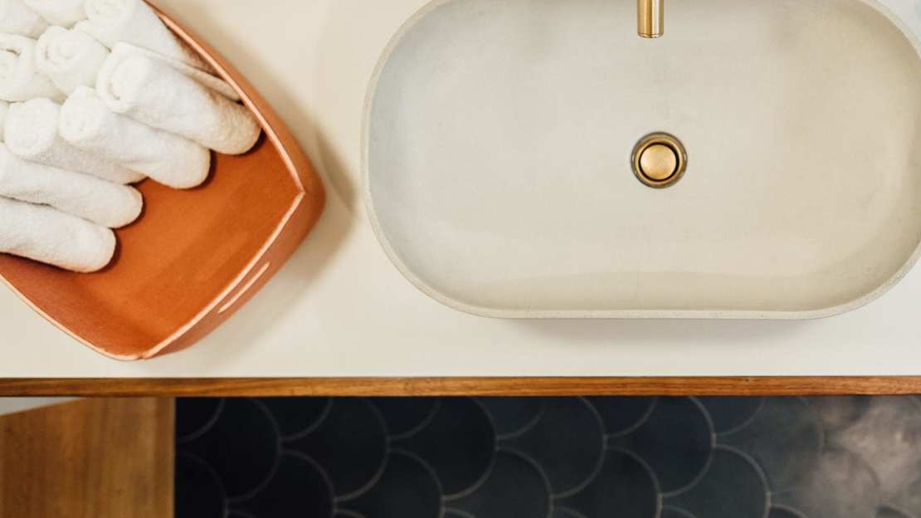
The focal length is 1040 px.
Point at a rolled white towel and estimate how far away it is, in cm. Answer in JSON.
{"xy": [176, 103], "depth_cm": 97.5}
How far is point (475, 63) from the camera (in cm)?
108.0
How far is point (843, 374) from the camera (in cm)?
108.5
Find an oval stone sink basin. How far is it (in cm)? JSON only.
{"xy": [572, 126], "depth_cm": 109.0}
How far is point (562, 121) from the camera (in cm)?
108.9
